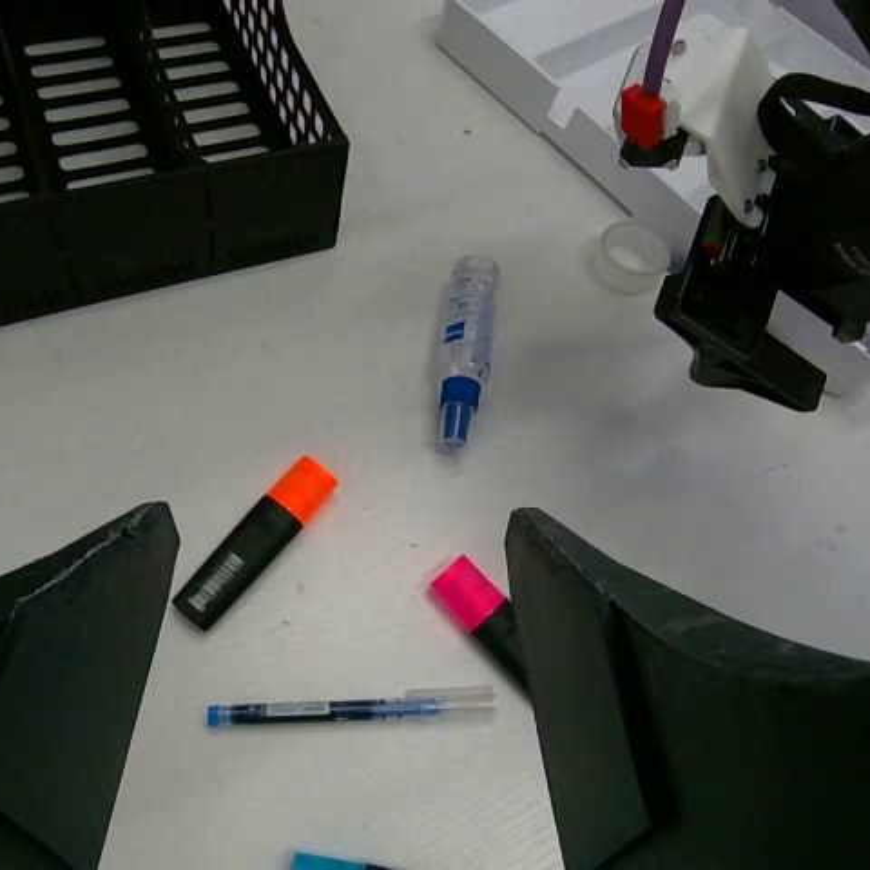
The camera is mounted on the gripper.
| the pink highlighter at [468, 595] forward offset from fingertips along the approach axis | 8.9 cm |
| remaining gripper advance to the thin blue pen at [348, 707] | 3.6 cm |
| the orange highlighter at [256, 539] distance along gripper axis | 11.1 cm |
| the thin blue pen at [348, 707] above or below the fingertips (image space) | below |
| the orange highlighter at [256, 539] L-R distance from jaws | left: 5.0 cm |
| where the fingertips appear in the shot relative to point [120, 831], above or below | above |
